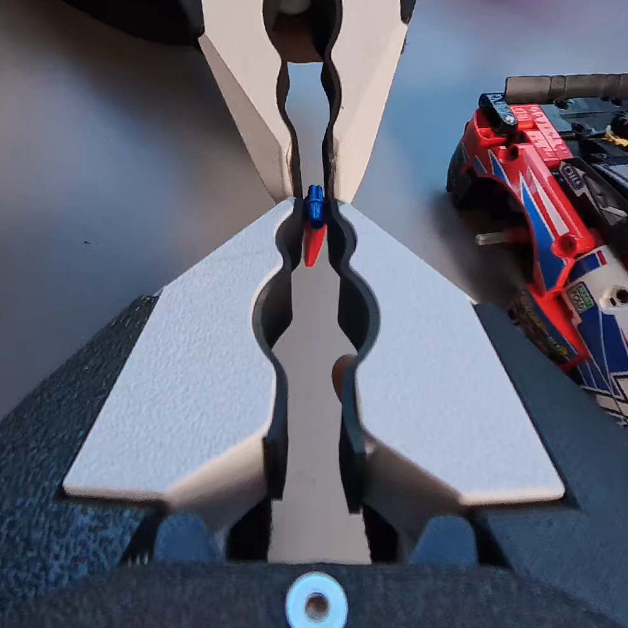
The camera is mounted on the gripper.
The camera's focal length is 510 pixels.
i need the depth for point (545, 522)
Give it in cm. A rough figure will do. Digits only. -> 6
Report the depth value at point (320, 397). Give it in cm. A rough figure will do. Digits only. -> 20
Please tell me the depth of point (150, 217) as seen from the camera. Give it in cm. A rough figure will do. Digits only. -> 22
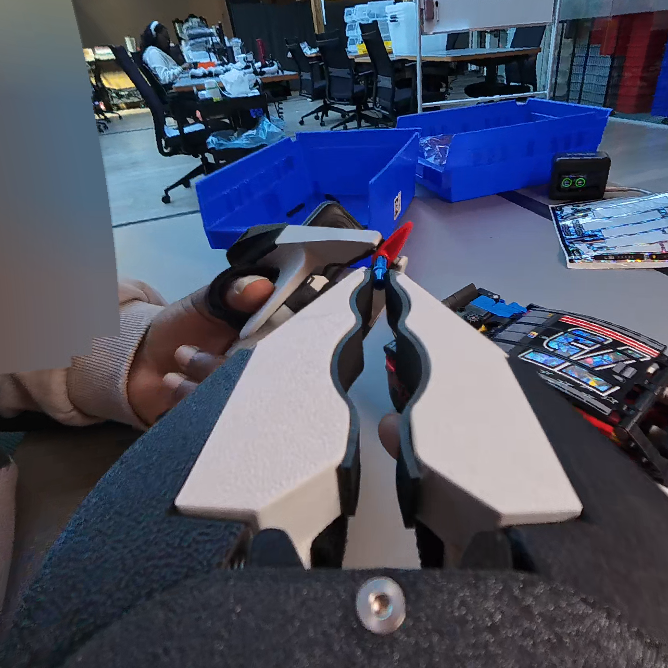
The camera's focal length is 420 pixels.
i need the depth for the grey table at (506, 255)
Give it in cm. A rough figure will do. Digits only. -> 46
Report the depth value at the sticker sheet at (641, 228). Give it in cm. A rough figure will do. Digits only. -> 43
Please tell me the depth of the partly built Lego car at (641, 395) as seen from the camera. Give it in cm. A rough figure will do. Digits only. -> 19
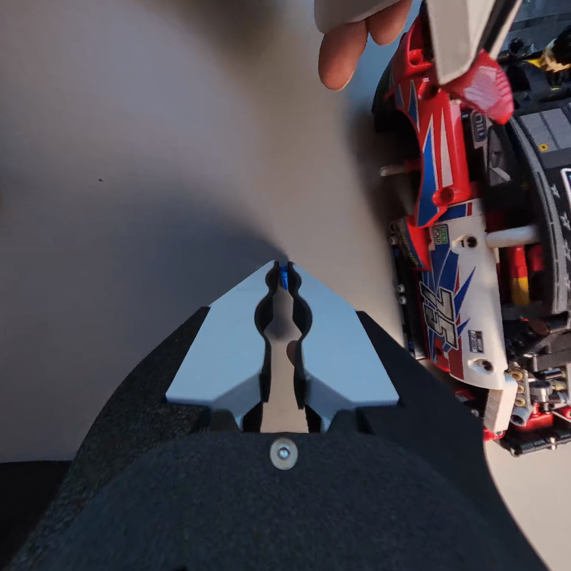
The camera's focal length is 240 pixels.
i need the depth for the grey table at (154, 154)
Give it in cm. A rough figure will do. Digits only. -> 14
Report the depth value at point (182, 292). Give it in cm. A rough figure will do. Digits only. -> 15
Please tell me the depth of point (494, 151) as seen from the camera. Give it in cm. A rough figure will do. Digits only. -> 10
